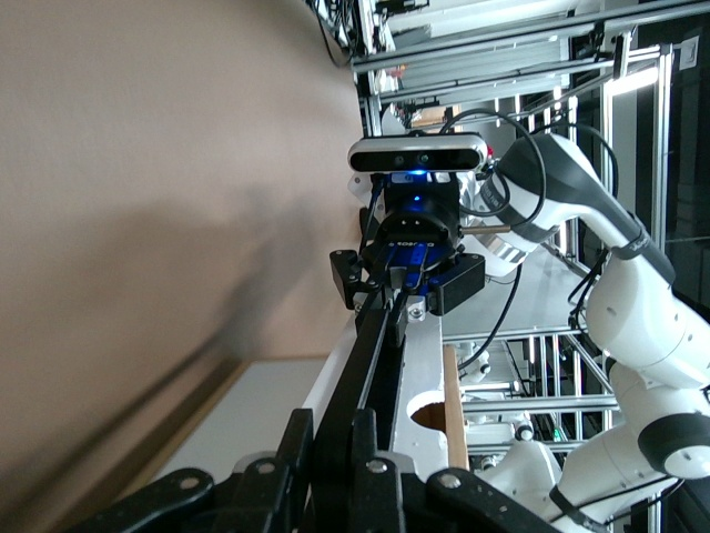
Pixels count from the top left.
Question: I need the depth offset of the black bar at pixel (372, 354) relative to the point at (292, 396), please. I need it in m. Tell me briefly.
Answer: Depth difference is -0.153m.

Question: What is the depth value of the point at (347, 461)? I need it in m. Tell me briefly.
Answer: Depth: 0.143m.

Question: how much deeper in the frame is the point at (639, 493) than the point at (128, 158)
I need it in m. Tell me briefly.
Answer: Roughly 0.332m farther from the camera.

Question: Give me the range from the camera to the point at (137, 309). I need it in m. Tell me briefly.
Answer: Its depth is about 0.292m.

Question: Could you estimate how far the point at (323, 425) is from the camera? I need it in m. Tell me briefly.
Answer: Estimated at 0.155m.

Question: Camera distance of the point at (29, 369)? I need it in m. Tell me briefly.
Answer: 0.212m, roughly.

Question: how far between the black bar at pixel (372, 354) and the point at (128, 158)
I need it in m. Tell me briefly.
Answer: Just about 0.226m.

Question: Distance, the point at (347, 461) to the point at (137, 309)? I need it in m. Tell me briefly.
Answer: Close to 0.213m.

